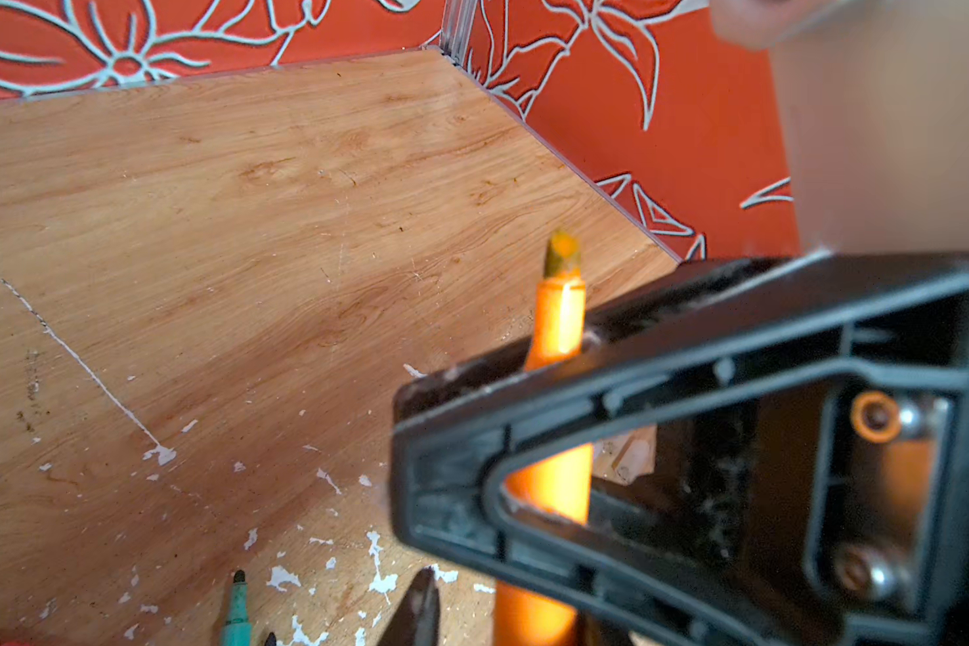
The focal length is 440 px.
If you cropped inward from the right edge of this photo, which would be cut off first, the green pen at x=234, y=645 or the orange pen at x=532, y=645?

the orange pen

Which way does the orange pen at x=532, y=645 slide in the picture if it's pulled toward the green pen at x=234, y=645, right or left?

left

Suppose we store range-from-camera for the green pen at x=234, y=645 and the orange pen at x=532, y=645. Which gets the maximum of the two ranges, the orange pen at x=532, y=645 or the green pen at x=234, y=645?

the green pen

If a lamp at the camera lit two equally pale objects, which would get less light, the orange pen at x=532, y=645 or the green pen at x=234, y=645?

the green pen

